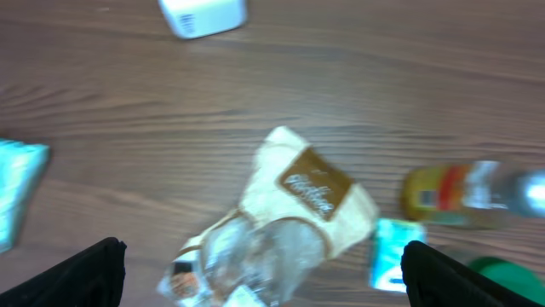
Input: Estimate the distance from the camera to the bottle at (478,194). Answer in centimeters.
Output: 20.6
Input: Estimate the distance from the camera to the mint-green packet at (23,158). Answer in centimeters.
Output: 31.8
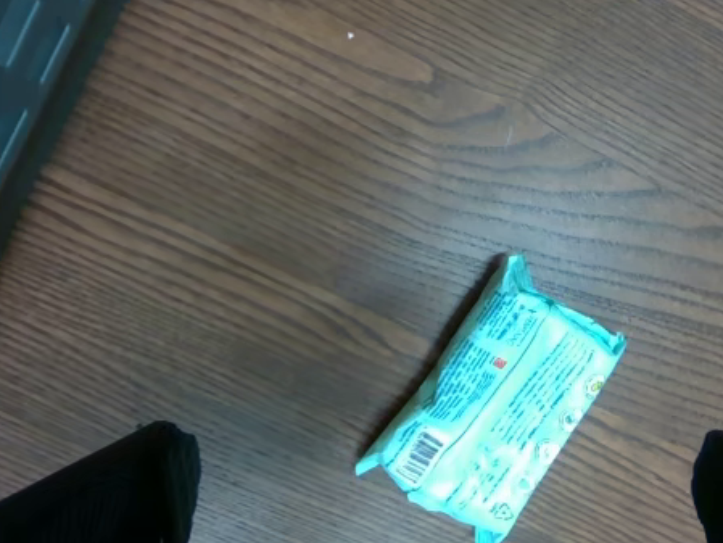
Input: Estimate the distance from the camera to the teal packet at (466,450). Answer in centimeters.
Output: 24.6
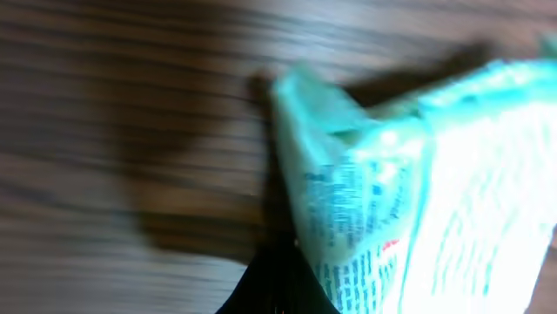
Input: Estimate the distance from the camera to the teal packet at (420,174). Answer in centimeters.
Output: 9.2
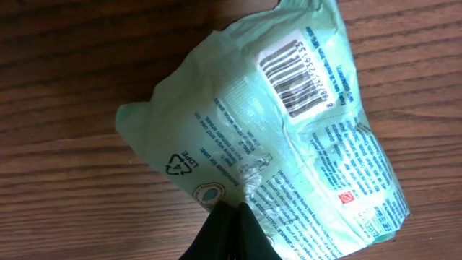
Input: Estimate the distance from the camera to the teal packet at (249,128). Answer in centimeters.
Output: 7.6
